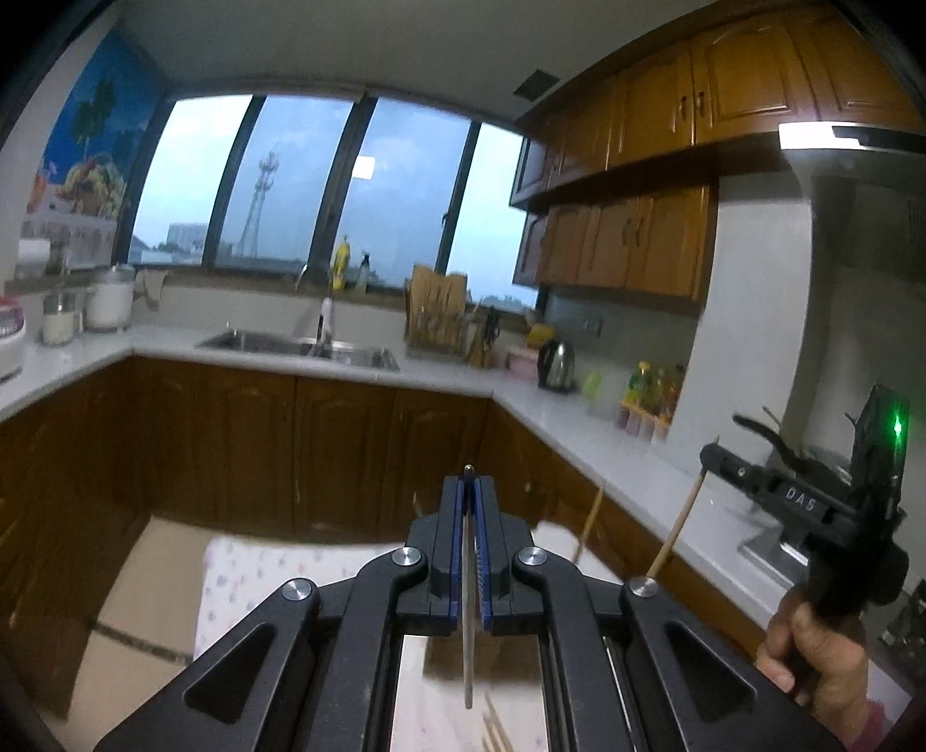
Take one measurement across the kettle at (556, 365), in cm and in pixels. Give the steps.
Real size ≈ 15.9 cm
Edge pixels: (537, 365), (573, 365)
Apparent size = 573 − 537 = 36 px
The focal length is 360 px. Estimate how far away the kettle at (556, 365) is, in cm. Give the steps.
Depth = focal length × real size / apparent size = 360 × 15.9 / 36 = 159.0 cm
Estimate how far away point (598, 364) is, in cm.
146.5
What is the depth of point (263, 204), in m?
1.473
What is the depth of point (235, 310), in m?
1.447
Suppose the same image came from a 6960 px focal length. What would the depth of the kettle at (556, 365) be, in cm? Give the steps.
Depth = focal length × real size / apparent size = 6960 × 15.9 / 36 = 3074.0 cm
